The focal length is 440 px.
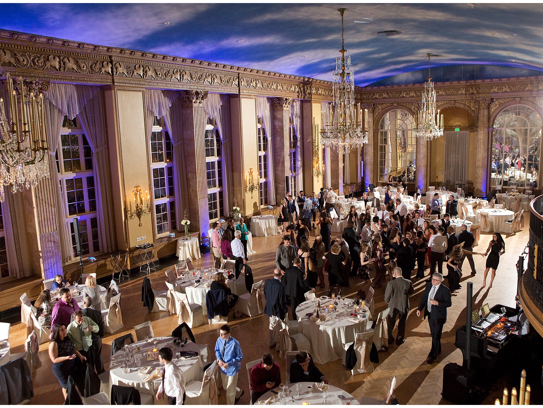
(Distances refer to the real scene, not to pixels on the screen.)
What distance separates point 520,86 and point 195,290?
1706 centimetres

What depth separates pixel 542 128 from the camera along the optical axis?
1817 cm

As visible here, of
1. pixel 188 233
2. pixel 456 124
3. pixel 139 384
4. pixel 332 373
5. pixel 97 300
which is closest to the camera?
pixel 139 384

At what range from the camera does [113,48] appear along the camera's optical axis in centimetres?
1007

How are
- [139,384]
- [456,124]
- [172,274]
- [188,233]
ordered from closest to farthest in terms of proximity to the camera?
[139,384] → [172,274] → [188,233] → [456,124]

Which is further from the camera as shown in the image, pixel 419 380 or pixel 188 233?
pixel 188 233

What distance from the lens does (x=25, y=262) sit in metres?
9.20

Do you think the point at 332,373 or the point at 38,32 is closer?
the point at 332,373

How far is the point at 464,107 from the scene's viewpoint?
20.0 m

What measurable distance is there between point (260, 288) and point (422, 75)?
1622cm

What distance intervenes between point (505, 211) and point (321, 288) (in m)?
8.51

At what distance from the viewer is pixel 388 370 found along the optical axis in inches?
253

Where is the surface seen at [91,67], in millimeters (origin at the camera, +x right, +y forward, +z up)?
(-4055, 9826, 3056)

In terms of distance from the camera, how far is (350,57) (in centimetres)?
1362

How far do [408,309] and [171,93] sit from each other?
29.3 ft

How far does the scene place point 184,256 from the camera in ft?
39.8

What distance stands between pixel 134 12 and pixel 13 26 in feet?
7.95

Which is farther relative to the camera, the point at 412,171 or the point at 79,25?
the point at 412,171

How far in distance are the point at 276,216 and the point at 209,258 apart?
443 centimetres

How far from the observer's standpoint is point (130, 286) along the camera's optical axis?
33.8 ft

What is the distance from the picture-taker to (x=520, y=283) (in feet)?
17.9

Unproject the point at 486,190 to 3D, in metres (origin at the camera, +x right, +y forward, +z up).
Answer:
(9.85, 19.85, 0.60)

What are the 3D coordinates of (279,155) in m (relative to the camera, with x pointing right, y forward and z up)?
(0.32, 17.03, 1.90)
